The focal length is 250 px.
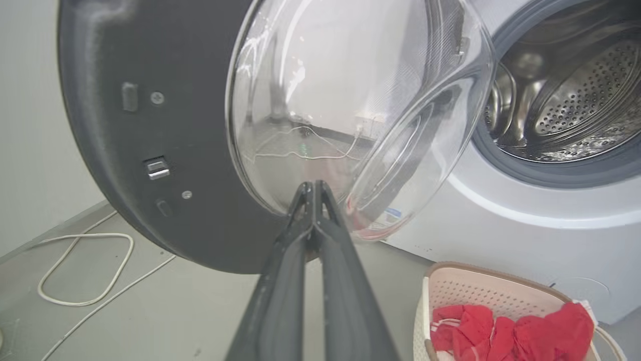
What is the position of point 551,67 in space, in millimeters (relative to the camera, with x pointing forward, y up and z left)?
(639, 288, -640)

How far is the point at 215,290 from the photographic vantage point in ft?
1.988

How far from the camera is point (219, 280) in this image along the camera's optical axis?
0.629m

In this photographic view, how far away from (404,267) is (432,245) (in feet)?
0.328

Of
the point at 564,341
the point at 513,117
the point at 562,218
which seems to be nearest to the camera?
the point at 564,341

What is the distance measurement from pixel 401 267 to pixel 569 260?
359 millimetres

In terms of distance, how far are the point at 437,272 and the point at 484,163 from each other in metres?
0.241

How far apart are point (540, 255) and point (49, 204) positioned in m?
1.313

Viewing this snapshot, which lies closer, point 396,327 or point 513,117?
point 396,327

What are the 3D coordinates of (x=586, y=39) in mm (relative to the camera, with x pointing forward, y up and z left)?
(570, 336, -676)

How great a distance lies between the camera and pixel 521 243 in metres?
0.515

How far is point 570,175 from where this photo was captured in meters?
0.433

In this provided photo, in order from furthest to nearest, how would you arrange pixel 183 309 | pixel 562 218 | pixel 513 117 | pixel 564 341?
1. pixel 513 117
2. pixel 183 309
3. pixel 562 218
4. pixel 564 341

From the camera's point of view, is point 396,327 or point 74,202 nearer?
point 396,327

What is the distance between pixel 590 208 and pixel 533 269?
18.0cm

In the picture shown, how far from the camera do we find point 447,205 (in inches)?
21.69

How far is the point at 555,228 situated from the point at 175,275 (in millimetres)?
880

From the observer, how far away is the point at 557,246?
483 millimetres

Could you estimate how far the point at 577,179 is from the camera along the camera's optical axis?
0.429 m

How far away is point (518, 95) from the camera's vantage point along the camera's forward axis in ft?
2.311

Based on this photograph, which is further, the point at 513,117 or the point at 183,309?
the point at 513,117

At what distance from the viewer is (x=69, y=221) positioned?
772 mm

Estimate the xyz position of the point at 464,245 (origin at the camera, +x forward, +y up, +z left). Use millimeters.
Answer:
(583, -176, -352)
